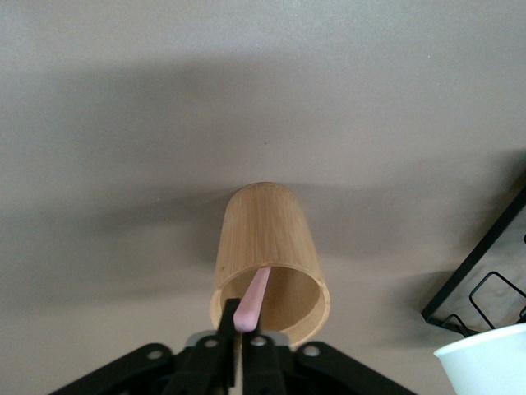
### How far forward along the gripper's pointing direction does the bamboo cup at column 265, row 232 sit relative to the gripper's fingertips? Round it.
3 inches

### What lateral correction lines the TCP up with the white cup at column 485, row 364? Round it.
8 inches right

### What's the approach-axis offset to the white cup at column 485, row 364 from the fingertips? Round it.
4 inches

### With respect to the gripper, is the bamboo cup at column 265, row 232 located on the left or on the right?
right

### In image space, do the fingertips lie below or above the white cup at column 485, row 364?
above

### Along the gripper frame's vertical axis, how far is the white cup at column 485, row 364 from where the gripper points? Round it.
4 inches down

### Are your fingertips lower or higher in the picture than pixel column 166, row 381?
higher

